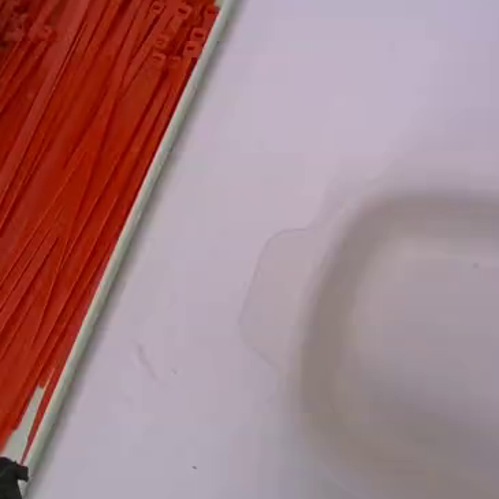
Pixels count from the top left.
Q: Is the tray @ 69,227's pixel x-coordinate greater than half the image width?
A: no
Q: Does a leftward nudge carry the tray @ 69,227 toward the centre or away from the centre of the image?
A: away from the centre
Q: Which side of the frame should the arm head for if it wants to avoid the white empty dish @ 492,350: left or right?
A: left
